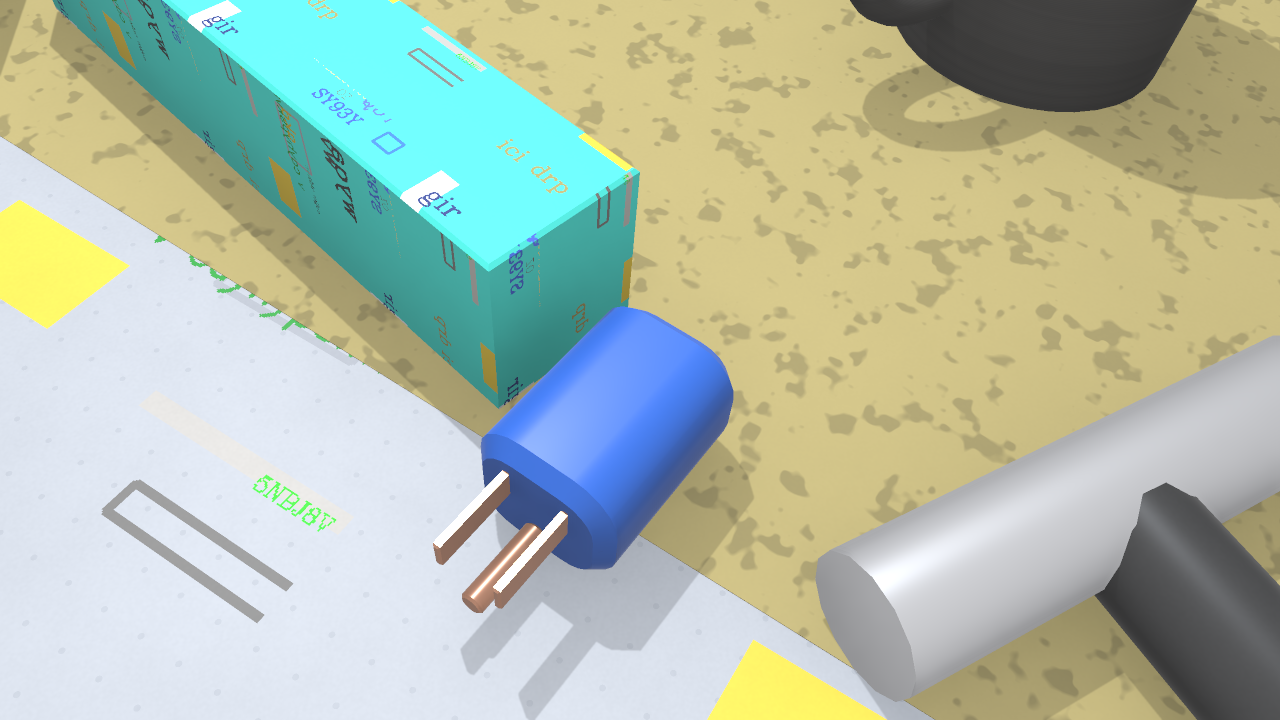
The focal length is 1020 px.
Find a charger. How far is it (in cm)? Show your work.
Location: (594, 450)
Edge pixels: (464, 603), (685, 333)
Size in pixels = √((685 - 464)² + (603 - 333)²) = 349 px
Actual size ≈ 6.1 cm
Depth = focal length × actual size / size in pixels = 1020 × 6.1 / 349 = 17.8 cm
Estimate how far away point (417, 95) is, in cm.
20.0
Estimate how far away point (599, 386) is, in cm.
18.0
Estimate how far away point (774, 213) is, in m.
0.248
